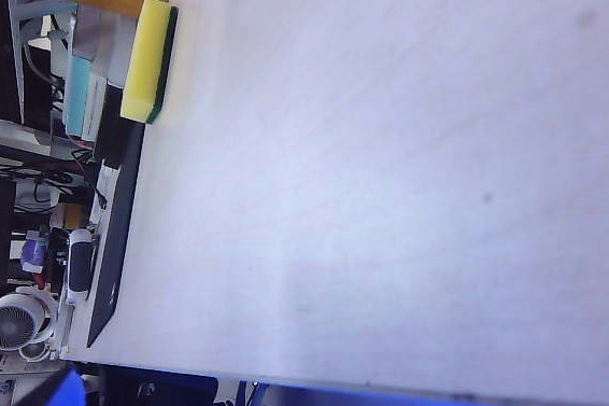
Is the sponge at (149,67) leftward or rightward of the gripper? In this image, the sponge at (149,67) sits on the gripper's left.
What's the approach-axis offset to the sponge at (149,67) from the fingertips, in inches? The approach-axis offset between the TCP and the sponge at (149,67) is 14.8 inches.
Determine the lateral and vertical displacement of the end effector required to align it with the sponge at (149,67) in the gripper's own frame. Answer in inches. In the gripper's own frame, pointing the fingers straight at the sponge at (149,67) calls for a shift of 6.0 inches left and 2.7 inches down.
